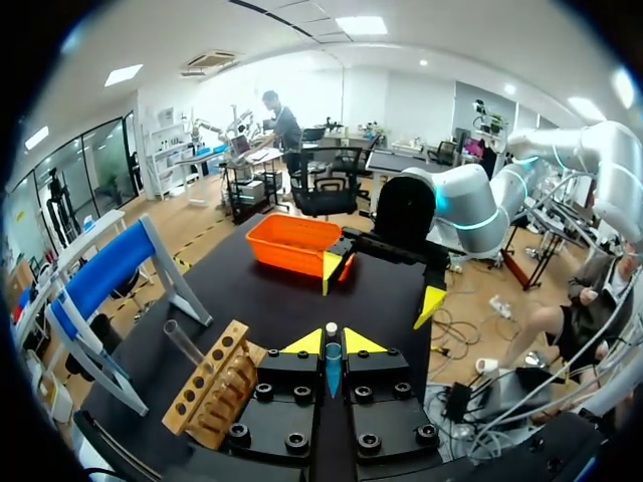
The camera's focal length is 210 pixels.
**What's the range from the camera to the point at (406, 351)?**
387 millimeters

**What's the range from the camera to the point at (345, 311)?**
472 millimeters

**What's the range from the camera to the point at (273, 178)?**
2594 millimeters

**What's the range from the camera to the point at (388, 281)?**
554 millimeters

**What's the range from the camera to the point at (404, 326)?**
438 millimeters

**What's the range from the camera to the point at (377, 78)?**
3574 millimeters

